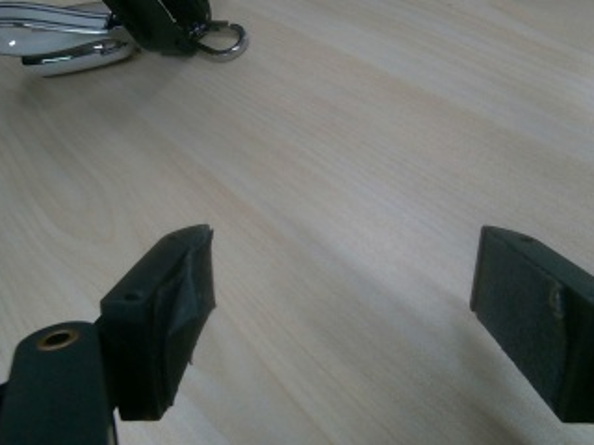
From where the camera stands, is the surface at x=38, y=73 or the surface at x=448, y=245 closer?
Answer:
The surface at x=448, y=245, I think.
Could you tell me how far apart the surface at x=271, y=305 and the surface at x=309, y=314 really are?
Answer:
Straight line: 1.4 centimetres.
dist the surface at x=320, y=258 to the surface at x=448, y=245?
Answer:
About 4.4 centimetres apart.
